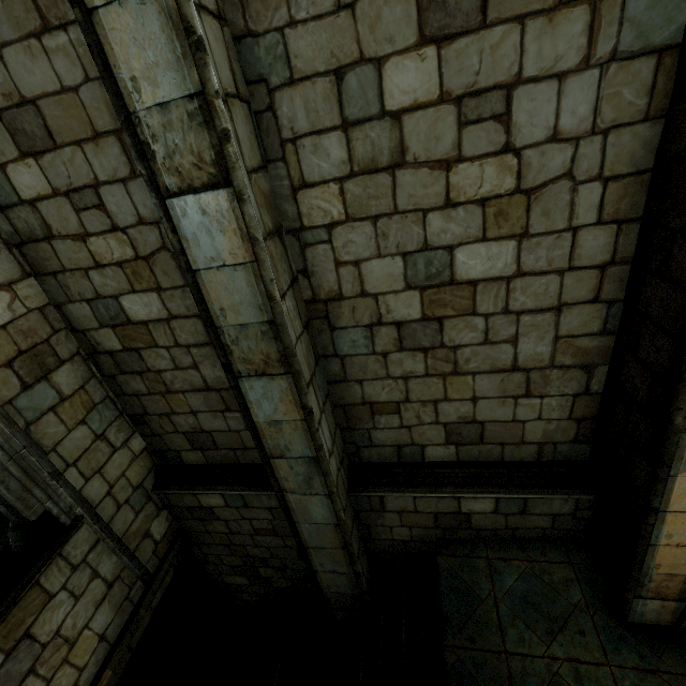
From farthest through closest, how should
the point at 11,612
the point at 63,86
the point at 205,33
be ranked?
the point at 11,612 → the point at 63,86 → the point at 205,33

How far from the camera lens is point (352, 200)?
308 cm

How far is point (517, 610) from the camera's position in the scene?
405 centimetres

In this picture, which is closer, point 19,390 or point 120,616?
point 19,390

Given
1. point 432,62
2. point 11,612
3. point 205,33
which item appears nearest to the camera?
point 205,33

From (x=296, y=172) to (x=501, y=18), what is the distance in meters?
1.78

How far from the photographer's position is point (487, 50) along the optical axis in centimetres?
242

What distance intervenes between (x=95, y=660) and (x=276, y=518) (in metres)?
2.66

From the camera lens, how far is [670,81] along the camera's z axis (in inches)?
92.9

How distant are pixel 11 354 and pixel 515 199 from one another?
533 centimetres

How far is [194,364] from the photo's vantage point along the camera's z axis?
4387 millimetres

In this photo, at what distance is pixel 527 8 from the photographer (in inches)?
89.7

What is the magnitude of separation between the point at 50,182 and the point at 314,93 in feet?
9.19

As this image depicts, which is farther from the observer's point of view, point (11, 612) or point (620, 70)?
point (11, 612)

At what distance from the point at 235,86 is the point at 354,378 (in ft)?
9.76

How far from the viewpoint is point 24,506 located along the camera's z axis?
3.90m

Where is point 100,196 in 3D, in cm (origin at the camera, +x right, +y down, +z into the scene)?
(-241, -145, 341)

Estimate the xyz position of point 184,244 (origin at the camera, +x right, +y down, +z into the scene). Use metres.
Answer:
(-1.28, -0.79, 2.78)

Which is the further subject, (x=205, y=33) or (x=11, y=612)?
(x=11, y=612)

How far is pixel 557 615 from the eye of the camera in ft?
12.9

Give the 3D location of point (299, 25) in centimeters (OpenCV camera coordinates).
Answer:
(-32, -232, 250)

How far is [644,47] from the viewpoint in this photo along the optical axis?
2.29 metres

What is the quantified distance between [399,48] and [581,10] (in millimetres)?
1180
